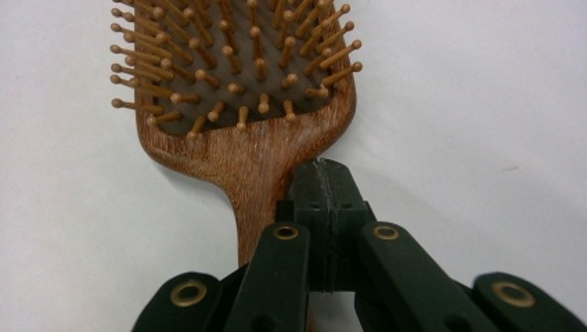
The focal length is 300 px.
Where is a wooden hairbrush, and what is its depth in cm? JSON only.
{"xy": [238, 68], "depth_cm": 9.4}
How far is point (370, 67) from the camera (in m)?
0.131
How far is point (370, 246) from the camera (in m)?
0.063
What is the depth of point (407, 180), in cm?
11.4
